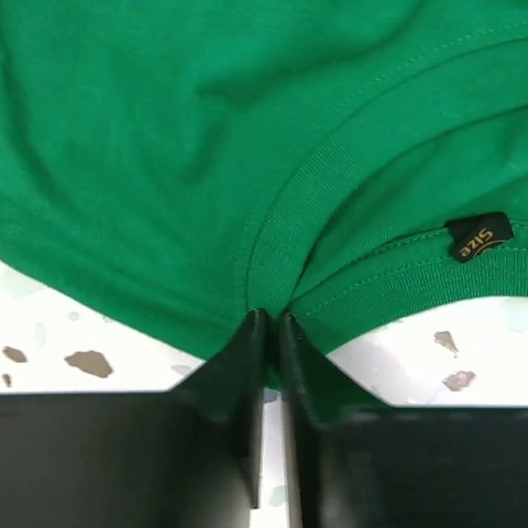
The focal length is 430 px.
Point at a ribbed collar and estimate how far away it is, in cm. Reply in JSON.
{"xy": [295, 210], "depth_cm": 13.2}
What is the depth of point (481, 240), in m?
0.128
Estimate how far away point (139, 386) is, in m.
0.164
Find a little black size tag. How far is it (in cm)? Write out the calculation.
Location: (481, 235)
Opposite edges: (453, 242), (512, 230)
Size in pixels = sqrt((512 - 453)**2 + (242 - 230)**2) = 60 px
Actual size ~ 1.7 cm
Depth = focal length * actual size / size in pixels = 430 * 1.7 / 60 = 12.2 cm
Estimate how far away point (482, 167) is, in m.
0.125
